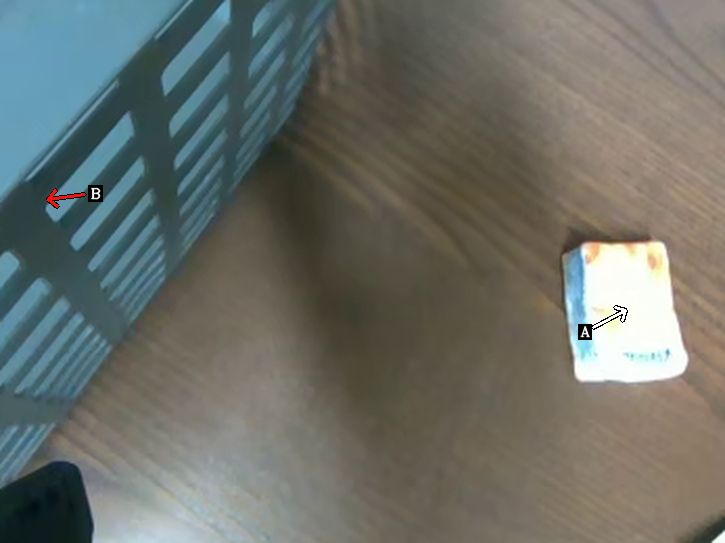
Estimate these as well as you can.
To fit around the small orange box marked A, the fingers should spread 58 mm.
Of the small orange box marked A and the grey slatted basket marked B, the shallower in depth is the grey slatted basket.
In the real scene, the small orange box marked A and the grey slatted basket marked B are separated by 302 mm, point to point.
